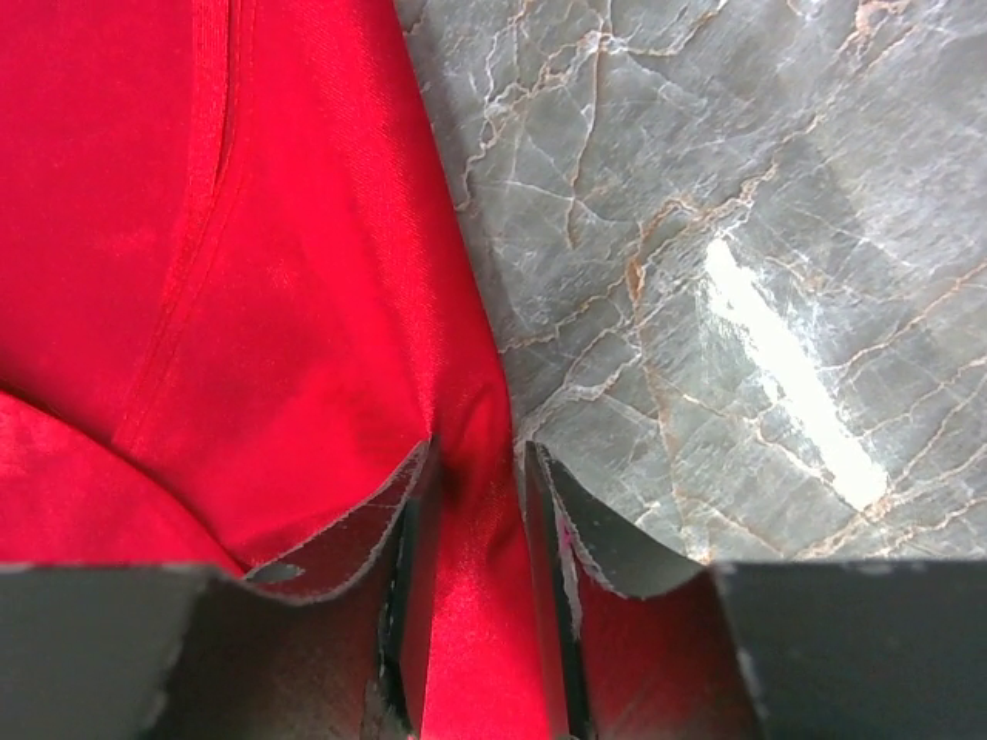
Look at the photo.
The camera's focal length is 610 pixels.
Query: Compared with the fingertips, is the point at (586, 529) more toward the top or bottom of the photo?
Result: Bottom
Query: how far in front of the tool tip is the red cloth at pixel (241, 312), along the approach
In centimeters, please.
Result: Approx. 4.1 centimeters
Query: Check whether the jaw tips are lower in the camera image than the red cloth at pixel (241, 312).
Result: Yes
